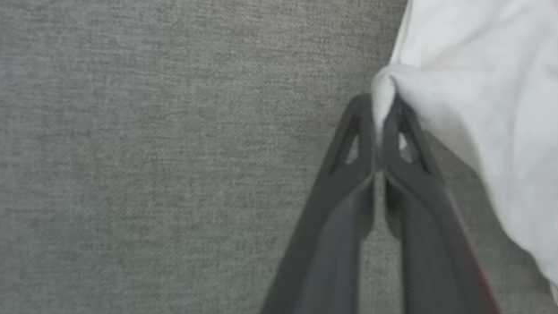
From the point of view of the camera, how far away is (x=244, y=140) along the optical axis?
13.6cm

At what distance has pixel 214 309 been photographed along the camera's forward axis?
0.461 feet

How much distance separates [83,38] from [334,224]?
9.6 cm

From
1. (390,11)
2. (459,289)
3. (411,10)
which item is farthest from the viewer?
(390,11)

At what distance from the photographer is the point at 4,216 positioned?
0.132 metres

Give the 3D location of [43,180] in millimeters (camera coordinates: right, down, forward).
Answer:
(-62, 5, 132)

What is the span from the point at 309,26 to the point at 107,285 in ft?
0.306

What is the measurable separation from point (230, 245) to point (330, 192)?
6.8 cm

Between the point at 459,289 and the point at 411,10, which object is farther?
the point at 411,10

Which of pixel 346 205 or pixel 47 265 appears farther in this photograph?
pixel 47 265

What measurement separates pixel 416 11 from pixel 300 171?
60mm

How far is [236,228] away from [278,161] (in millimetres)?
23

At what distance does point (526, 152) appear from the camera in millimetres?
129

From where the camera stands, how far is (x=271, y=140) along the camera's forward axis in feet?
0.449

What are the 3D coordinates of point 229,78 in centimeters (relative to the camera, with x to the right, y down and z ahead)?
(-1.4, -2.4, 13.4)

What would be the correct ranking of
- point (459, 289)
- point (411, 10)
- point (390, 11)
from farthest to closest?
point (390, 11), point (411, 10), point (459, 289)

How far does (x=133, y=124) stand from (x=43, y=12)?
39mm

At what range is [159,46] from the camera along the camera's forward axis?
5.15 inches

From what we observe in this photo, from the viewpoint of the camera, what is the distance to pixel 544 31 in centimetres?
12.7

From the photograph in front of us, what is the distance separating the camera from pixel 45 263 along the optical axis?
0.440 ft

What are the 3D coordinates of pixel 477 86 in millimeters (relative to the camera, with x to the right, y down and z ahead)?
(54, -19, 112)

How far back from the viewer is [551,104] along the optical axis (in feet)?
0.425
